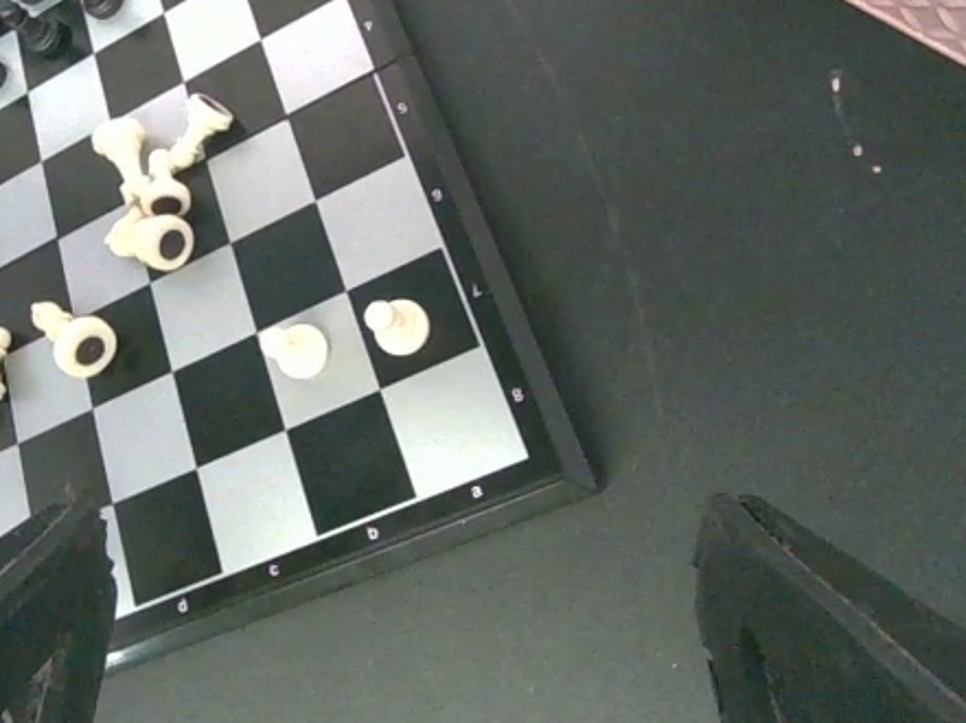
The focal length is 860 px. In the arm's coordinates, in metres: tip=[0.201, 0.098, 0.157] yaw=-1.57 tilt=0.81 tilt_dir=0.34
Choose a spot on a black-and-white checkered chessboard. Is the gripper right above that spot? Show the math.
Black-and-white checkered chessboard: at (244, 483)
Going straight down, the gripper lands at: (585, 526)
Offset right in the picture ≈ -0.096 m
Offset up in the picture ≈ 0.012 m
Picture right, in the arm's axes = (cos(yaw), sin(yaw)) = (cos(-1.57), sin(-1.57)) = (0.001, -1.000)
Picture up, in the arm's axes = (-sin(yaw), cos(yaw)) = (1.000, 0.001)
Move = offset right × picture right + offset up × picture up = -0.096 × (0.001, -1.000) + 0.012 × (1.000, 0.001) = (0.012, 0.096) m
Target = tip + move = (0.201, 0.098) + (0.012, 0.096) = (0.213, 0.194) m
Length of the move = √(0.012² + 0.096²) = 0.097 m
Lined up (within 0.02 m)? 0.097 ≥ 0.02, so no
